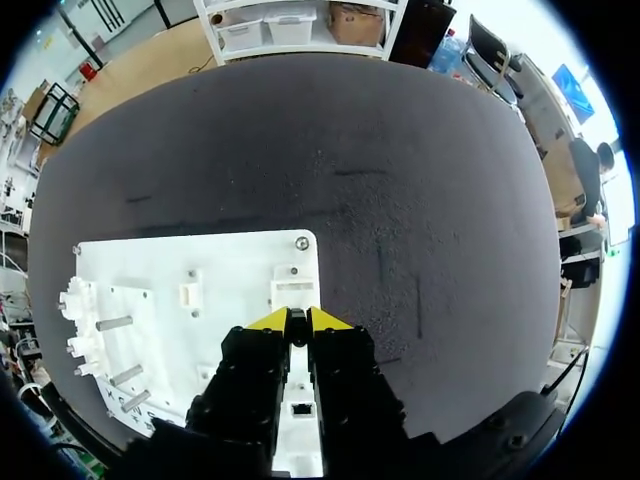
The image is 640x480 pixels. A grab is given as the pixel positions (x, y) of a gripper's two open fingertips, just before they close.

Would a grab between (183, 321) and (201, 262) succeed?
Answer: Yes

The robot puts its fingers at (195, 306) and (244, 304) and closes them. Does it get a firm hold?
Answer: No

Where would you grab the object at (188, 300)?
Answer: [[175, 292], [210, 296]]

